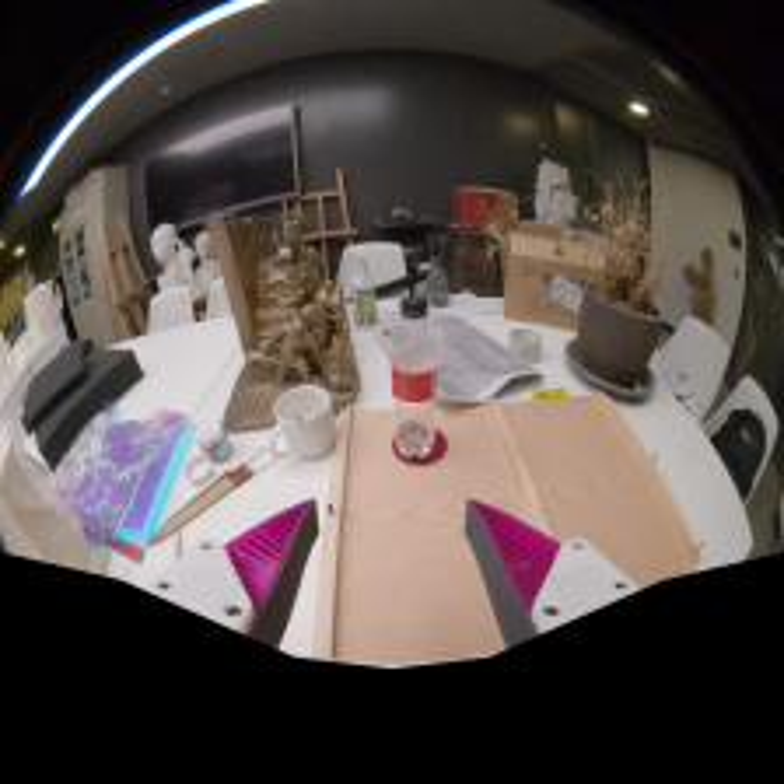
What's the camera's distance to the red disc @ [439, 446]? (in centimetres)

48.2

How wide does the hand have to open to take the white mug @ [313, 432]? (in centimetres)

8.3

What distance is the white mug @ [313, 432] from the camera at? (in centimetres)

43.6

